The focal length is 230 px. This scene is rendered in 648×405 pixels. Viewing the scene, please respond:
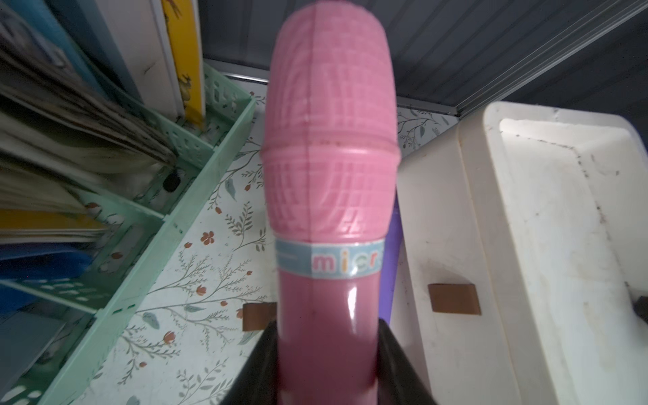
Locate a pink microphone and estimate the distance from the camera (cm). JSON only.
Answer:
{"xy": [329, 175], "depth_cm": 5.8}

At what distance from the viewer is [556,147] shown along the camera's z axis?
22.5 centimetres

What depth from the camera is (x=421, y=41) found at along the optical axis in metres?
0.414

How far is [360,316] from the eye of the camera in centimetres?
6.5

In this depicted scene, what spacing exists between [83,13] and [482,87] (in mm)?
717

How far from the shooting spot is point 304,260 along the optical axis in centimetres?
6.3

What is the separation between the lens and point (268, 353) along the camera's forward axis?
0.075 meters

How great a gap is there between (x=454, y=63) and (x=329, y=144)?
0.569 m

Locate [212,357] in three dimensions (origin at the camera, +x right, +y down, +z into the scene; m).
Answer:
(-0.131, 0.173, 0.269)

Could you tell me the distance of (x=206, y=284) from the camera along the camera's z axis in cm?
28.5

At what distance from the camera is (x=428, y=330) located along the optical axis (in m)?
0.202

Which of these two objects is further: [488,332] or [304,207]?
[488,332]

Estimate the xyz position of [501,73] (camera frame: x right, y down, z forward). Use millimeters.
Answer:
(415, -282, 529)

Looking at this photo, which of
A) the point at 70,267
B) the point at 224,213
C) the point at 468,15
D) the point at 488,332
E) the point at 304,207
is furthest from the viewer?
the point at 468,15

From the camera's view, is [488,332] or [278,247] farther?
[488,332]

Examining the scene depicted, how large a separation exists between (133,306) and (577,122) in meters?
0.450

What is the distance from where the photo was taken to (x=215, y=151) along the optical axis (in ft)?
0.786

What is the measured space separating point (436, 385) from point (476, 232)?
0.133 meters
